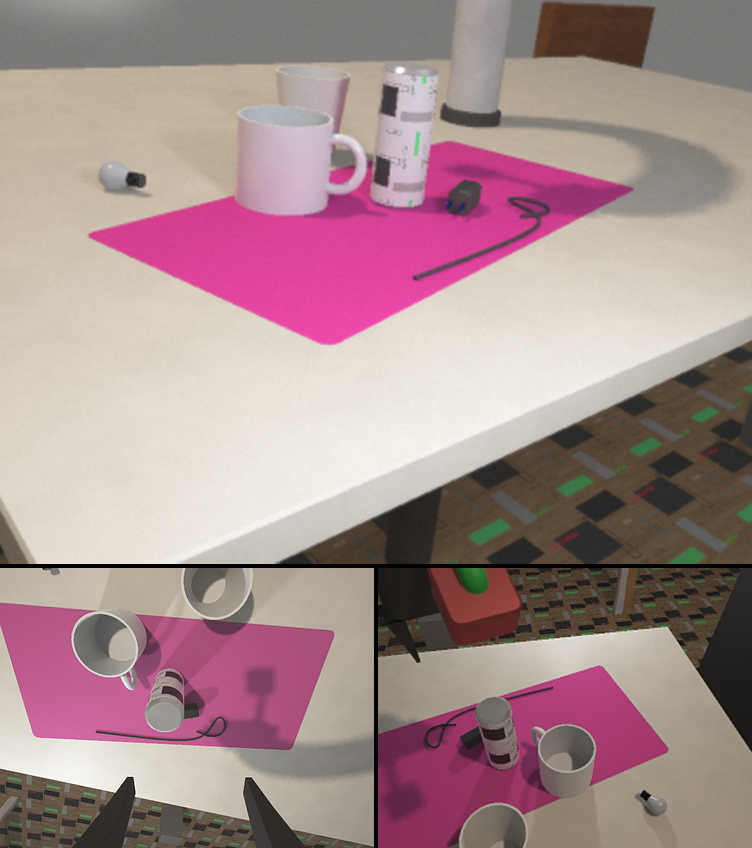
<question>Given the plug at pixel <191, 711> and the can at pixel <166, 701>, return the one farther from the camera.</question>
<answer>The plug.</answer>
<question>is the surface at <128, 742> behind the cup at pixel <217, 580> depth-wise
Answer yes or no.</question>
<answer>Yes.</answer>
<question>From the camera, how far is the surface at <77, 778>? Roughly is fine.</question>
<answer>Approximately 52 cm.</answer>
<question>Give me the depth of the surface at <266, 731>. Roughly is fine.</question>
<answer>Approximately 46 cm.</answer>
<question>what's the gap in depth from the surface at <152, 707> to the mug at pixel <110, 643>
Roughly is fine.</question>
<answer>Approximately 9 cm.</answer>
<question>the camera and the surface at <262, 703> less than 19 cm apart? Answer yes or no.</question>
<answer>No.</answer>
